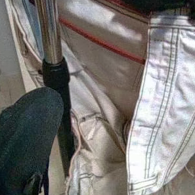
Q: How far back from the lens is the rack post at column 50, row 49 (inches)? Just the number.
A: 11.9
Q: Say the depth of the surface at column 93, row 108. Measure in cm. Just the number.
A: 45.6
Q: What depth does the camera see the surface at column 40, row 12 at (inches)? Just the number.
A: 10.9
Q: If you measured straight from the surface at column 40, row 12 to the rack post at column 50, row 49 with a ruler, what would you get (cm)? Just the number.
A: 4.3
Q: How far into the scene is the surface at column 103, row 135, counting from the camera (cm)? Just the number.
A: 45.0
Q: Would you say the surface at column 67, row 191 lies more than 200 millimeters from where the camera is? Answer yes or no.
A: yes
